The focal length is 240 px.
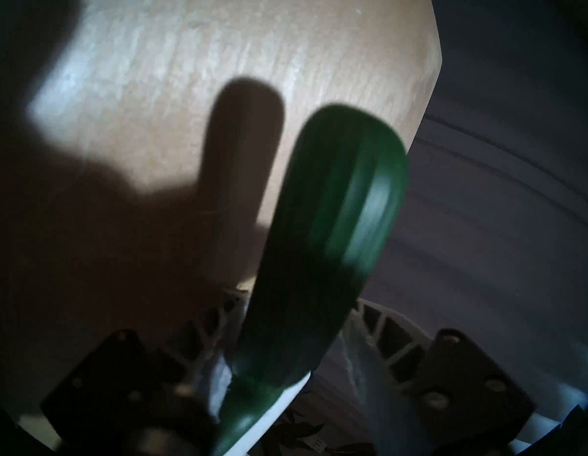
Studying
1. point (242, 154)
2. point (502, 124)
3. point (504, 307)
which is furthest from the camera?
point (504, 307)

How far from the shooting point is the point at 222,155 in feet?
0.221

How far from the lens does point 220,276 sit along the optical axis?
0.316 ft

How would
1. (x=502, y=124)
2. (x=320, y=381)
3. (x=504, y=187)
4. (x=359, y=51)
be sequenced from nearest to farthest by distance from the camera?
(x=359, y=51)
(x=502, y=124)
(x=504, y=187)
(x=320, y=381)

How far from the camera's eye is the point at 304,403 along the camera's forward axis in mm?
1475

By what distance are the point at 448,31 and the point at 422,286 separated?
1.003 m

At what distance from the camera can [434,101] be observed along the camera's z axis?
2.502 ft

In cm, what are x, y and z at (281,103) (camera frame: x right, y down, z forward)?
(-0.4, -4.2, 7.7)

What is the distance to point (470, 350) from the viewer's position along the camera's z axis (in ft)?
0.192

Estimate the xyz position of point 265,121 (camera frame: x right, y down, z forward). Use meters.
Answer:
(-0.009, -0.034, 0.075)

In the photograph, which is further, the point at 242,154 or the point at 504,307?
the point at 504,307

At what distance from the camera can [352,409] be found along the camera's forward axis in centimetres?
136.1

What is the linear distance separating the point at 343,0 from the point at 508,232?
3.365ft

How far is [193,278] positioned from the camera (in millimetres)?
83

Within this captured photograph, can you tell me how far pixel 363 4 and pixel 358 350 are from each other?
0.140 m

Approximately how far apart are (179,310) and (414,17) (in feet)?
0.726

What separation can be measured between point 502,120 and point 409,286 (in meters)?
0.752

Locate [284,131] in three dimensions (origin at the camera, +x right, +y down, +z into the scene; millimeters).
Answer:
(-3, -35, 85)

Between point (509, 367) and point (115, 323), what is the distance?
1427 mm

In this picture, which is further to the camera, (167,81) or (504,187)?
(504,187)

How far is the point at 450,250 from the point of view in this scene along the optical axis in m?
0.898

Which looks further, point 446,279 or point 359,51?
point 446,279

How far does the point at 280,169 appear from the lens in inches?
3.73
